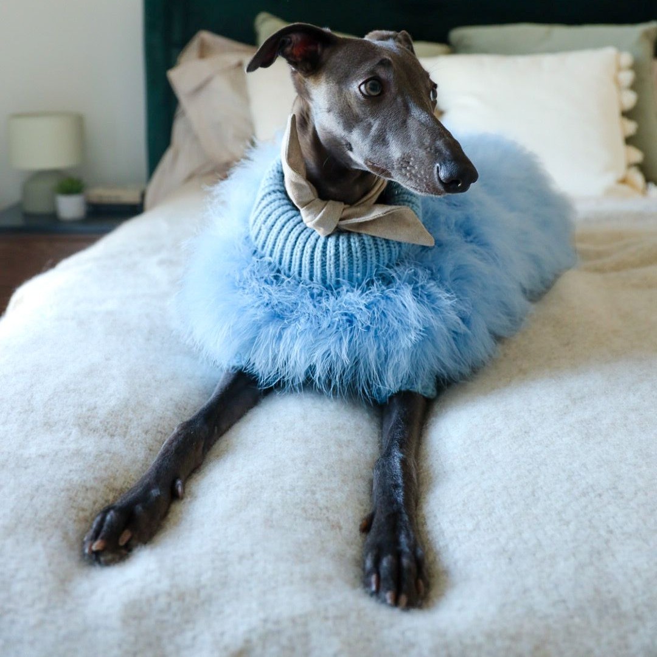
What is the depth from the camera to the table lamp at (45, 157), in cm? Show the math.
Opposite edges: (45, 112), (45, 214)
Real size parallel to the image plane ≈ 35.0 cm
Size in the image = 214 - 112 = 102 px
Focal length ≈ 750 px
Depth = focal length × real size / size in the image = 750 × 35.0 / 102 = 257.4 cm
